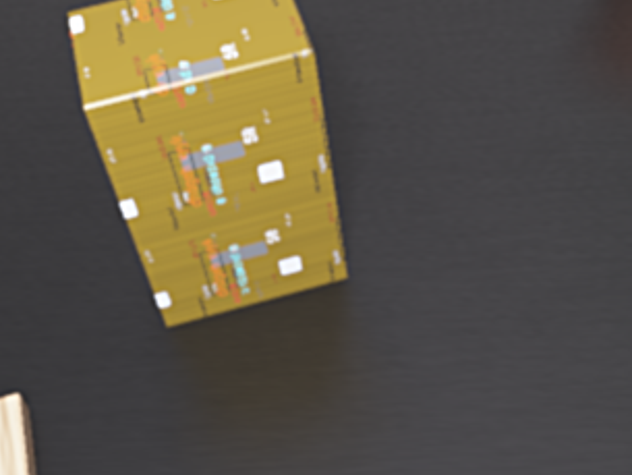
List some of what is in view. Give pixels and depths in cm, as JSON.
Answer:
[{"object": "box", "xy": [214, 140], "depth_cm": 49.3}]

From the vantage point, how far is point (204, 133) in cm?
48.9

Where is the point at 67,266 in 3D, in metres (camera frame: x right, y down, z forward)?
(-0.143, 0.017, 0.620)

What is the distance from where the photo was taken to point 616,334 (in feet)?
1.794

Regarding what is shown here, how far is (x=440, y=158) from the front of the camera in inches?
25.29

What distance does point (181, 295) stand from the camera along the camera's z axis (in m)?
0.567

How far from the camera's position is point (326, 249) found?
1.867 feet

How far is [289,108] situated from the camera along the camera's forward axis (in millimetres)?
490

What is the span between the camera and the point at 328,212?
54.8cm

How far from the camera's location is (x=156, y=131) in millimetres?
481
